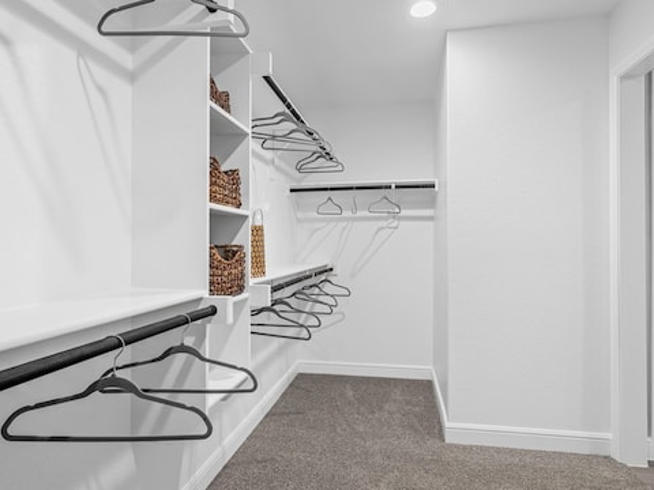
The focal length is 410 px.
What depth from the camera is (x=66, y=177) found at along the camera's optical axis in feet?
3.89

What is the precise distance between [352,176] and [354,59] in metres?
1.17

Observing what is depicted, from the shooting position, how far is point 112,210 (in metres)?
1.36

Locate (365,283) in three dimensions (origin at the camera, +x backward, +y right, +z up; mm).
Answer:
(-3776, 360, -356)

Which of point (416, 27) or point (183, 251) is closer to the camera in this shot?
point (183, 251)

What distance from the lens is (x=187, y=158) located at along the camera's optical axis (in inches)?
54.3

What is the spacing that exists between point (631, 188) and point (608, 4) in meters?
1.01

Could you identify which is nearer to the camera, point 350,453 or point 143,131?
point 143,131

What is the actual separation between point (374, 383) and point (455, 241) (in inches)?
65.3

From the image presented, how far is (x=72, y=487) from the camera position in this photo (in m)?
1.20

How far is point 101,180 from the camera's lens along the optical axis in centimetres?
131

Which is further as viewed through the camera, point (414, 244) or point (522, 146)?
point (414, 244)

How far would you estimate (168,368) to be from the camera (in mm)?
1396

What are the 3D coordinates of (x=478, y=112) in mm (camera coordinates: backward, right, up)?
(-2447, 913, 796)

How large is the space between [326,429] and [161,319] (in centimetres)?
169

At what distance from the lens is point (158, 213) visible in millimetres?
1413

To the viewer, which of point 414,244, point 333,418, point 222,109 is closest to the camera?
point 222,109

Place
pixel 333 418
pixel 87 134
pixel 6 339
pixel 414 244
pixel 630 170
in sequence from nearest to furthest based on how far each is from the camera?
pixel 6 339 < pixel 87 134 < pixel 630 170 < pixel 333 418 < pixel 414 244

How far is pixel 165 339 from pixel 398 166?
2.82 m

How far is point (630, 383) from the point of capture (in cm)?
222

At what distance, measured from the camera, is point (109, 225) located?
1343 mm

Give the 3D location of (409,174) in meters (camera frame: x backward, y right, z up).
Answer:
(-3.75, 0.76, 0.64)

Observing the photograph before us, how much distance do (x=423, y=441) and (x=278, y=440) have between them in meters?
0.87
